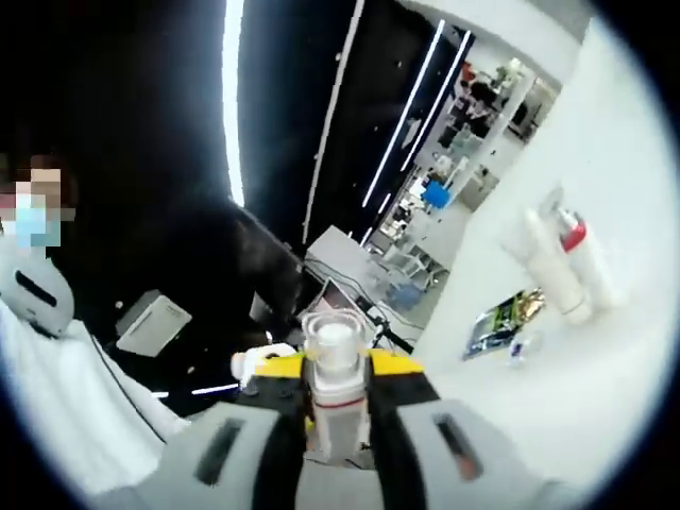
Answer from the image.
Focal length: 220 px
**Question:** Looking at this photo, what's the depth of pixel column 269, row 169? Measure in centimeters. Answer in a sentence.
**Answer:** In this image, the depth of pixel column 269, row 169 is roughly 257.8 centimeters.

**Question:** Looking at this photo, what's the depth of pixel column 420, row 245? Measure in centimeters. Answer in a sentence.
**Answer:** In this image, the depth of pixel column 420, row 245 is roughly 305.3 centimeters.

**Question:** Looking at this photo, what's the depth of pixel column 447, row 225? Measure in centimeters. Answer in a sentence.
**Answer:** In this image, the depth of pixel column 447, row 225 is roughly 260.4 centimeters.

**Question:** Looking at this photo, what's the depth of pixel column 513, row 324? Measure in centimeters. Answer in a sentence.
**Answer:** In this image, the depth of pixel column 513, row 324 is roughly 28.7 centimeters.

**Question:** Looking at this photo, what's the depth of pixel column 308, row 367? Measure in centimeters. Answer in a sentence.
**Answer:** In this image, the depth of pixel column 308, row 367 is roughly 10.2 centimeters.

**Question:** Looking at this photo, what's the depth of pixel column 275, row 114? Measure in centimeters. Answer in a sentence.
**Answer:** In this image, the depth of pixel column 275, row 114 is roughly 199.9 centimeters.

